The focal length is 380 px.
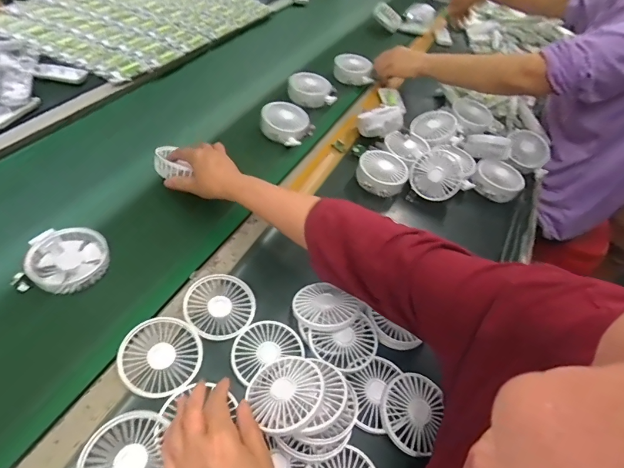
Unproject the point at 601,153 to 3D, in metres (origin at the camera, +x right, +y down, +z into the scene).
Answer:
(0.622, -0.172, 0.817)

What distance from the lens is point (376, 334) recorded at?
0.499m

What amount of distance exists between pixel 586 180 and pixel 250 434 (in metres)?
0.904

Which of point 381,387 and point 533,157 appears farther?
point 533,157

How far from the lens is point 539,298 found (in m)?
0.256

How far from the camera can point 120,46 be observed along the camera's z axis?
2.790 ft

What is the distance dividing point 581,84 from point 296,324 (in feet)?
2.167

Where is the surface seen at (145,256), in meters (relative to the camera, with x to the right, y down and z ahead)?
(-0.305, 0.040, 0.698)

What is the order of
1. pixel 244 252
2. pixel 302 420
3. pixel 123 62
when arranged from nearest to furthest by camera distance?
pixel 302 420 → pixel 244 252 → pixel 123 62

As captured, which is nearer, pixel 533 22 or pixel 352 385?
pixel 352 385

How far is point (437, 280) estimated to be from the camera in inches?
13.32

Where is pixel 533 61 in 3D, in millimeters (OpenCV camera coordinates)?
(392, -306, 675)

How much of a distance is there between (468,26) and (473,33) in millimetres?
28

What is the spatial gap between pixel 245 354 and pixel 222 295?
0.284 feet

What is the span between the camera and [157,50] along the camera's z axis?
33.48 inches

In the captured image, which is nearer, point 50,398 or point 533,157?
point 50,398

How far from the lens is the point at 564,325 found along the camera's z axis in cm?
23.6

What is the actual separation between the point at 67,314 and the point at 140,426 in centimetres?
35.5

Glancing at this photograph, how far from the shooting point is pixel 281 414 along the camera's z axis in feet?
1.303

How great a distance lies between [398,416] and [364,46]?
3.544 ft

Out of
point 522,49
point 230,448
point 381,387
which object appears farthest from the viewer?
point 522,49

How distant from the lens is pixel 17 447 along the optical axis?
550mm

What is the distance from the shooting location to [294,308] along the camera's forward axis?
19.65 inches
